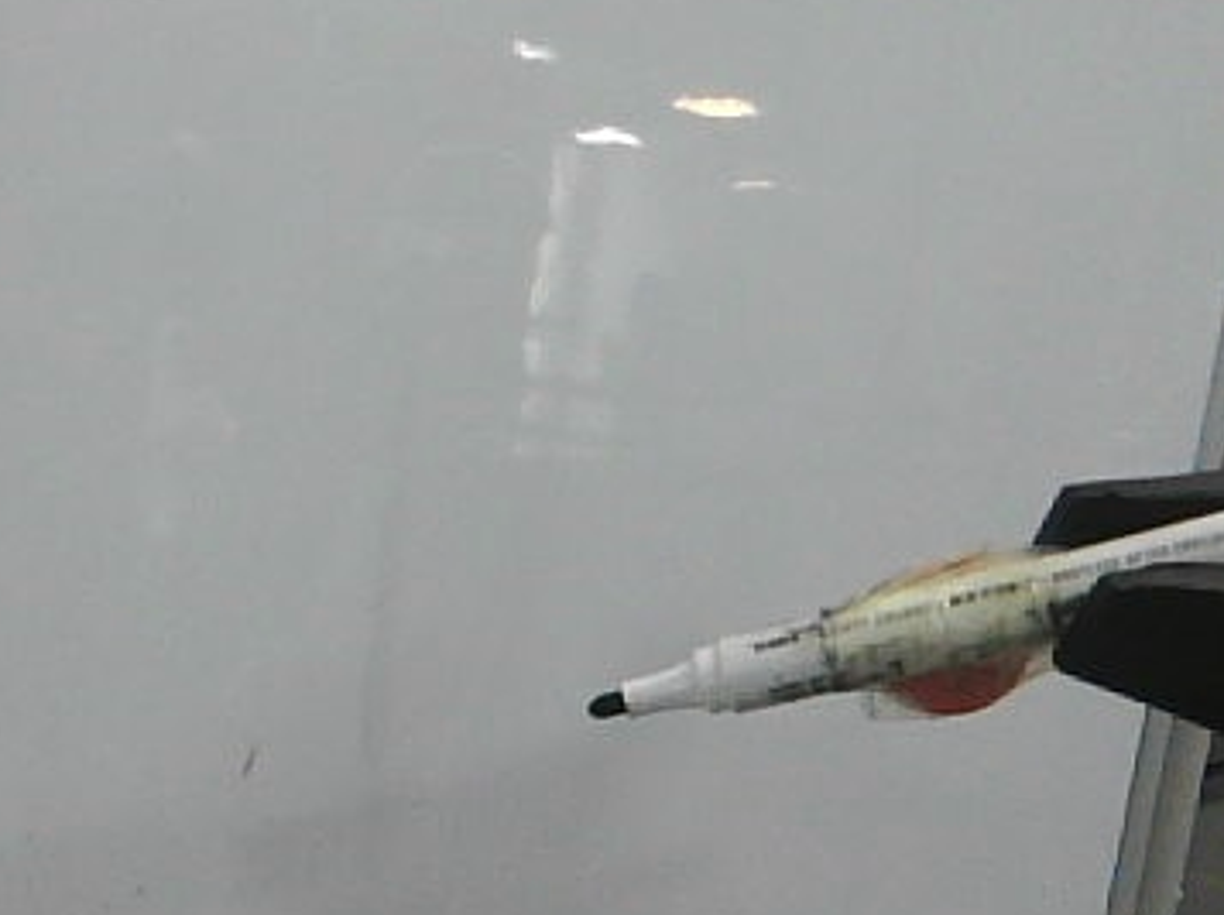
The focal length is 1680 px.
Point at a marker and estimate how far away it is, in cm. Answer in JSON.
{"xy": [975, 611], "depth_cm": 29.6}
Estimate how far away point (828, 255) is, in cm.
46.9
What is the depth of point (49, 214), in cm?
30.2
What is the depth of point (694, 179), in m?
0.423
